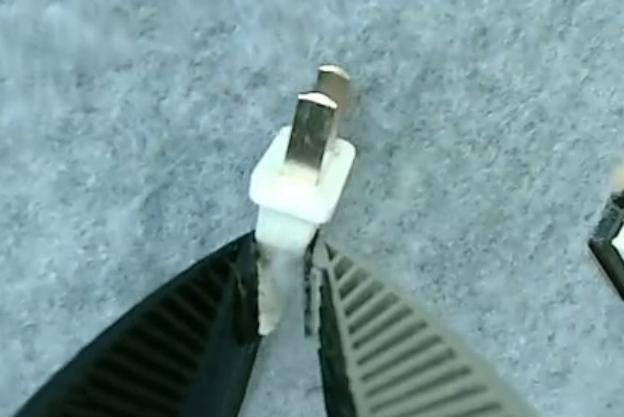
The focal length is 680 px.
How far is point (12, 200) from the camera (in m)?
0.114
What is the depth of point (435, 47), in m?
0.137
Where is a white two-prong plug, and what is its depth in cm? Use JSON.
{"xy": [299, 178], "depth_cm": 11.4}
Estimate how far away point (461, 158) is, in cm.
15.4
